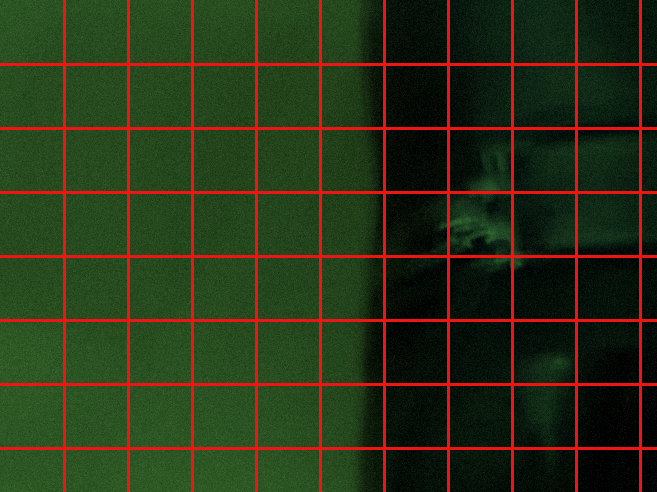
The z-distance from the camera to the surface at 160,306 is 243 millimeters.
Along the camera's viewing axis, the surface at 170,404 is 251 millimeters out.
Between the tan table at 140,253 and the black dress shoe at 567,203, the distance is 120 millimeters.
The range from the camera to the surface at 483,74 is 179 millimeters.
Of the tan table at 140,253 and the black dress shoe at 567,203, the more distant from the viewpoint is the tan table.
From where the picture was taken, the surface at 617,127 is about 165 millimeters away.
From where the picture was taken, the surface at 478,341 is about 166 millimeters away.
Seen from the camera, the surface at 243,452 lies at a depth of 257 millimeters.
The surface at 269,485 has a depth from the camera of 261 millimeters.
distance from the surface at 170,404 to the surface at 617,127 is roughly 147 millimeters
